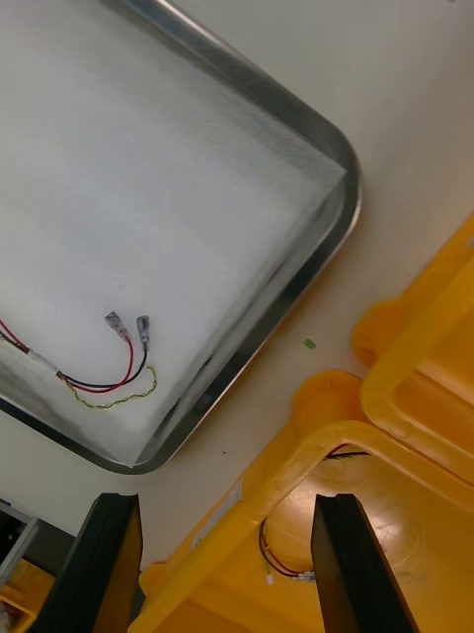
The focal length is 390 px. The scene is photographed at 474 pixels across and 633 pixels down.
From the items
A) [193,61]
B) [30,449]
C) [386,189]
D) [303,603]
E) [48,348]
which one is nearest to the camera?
[193,61]

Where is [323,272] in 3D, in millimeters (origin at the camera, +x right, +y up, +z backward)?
(58, 27, -239)

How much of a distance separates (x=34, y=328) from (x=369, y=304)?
0.731 ft

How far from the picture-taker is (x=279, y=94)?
0.553ft

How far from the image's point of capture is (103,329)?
0.258m

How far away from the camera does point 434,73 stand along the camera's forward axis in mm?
194

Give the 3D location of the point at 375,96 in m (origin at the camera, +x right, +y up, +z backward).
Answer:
(0.076, 0.114, -0.200)

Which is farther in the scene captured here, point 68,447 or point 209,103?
point 68,447

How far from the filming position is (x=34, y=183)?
22.9cm

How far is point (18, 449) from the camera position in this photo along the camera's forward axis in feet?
1.062

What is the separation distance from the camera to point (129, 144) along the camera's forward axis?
0.706 feet

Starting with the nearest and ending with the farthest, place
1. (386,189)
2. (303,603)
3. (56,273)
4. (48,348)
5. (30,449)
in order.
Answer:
(386,189), (56,273), (48,348), (30,449), (303,603)

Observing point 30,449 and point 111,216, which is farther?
point 30,449

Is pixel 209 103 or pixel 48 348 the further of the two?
pixel 48 348

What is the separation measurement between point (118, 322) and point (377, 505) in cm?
23.8

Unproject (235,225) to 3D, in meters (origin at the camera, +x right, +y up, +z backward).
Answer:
(0.004, 0.052, -0.225)

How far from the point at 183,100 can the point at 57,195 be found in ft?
0.301

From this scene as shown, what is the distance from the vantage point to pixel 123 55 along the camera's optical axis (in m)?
0.200

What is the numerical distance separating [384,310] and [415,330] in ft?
0.197

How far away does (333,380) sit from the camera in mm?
255

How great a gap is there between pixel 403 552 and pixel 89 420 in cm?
27.0

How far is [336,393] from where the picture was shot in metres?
0.239

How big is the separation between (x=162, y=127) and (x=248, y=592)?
38.6 cm
